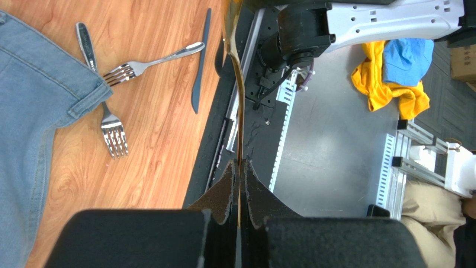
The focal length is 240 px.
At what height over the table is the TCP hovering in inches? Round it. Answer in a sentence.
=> I'd estimate 10 inches.
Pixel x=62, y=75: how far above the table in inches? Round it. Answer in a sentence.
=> It's 2 inches up.
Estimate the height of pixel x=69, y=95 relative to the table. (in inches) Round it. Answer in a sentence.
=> Its height is 2 inches.
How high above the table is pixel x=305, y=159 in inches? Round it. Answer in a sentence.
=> It's 0 inches up.
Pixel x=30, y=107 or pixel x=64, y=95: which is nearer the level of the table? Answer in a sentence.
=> Pixel x=30, y=107 is lower.
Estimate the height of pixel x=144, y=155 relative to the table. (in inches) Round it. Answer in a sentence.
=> Its height is 0 inches.
